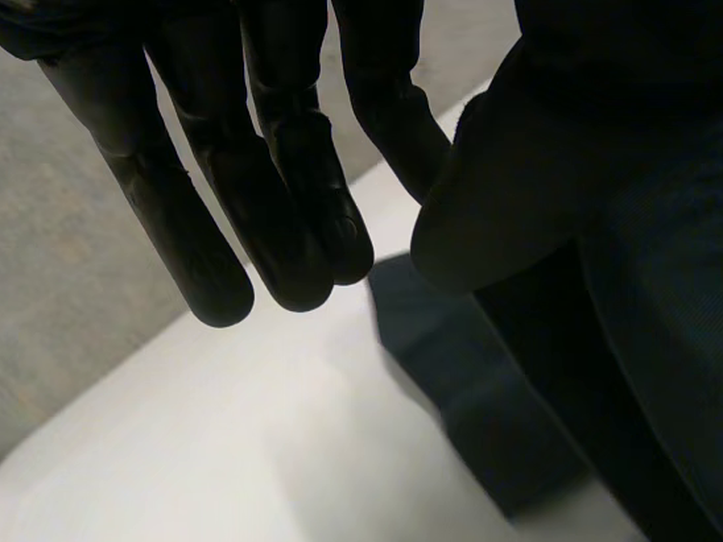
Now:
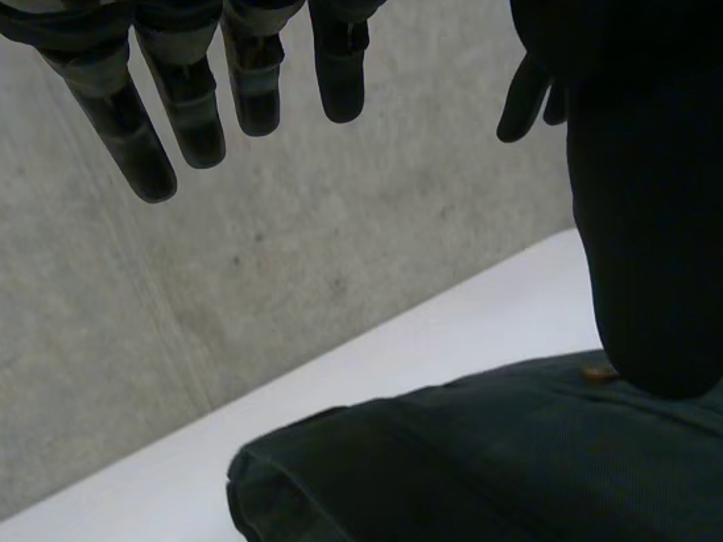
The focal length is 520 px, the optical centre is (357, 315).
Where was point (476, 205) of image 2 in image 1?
out of view
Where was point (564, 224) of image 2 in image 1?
out of view
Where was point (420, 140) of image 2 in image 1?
out of view
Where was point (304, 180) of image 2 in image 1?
out of view
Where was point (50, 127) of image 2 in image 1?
out of view
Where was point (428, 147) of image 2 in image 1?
out of view
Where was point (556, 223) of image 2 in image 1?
out of view
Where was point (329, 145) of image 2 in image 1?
out of view
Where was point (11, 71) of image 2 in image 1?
out of view
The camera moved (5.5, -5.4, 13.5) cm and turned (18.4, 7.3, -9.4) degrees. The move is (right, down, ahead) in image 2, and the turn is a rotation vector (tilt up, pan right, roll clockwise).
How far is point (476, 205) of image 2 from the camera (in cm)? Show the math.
In image 1: out of view, so can't triangulate
Estimated depth ~ 78.6 cm
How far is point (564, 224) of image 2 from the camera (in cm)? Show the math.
In image 1: out of view, so can't triangulate
Estimated depth ~ 88.2 cm
